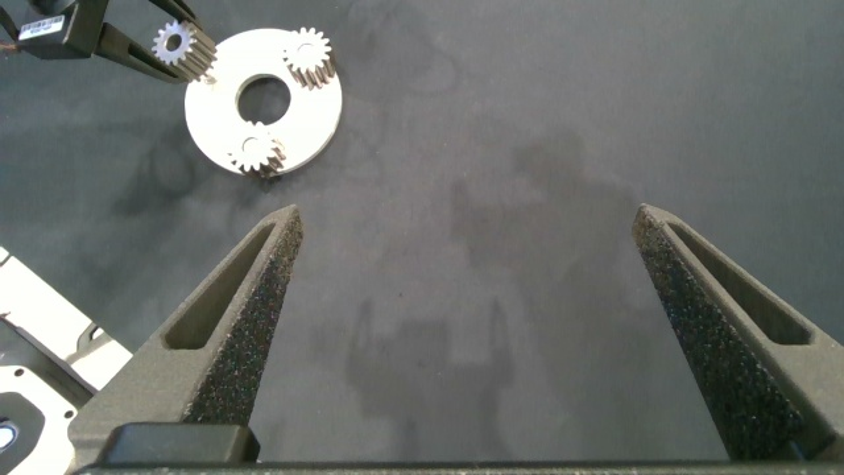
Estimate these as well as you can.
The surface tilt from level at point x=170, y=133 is 0 degrees.
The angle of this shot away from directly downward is 9 degrees.
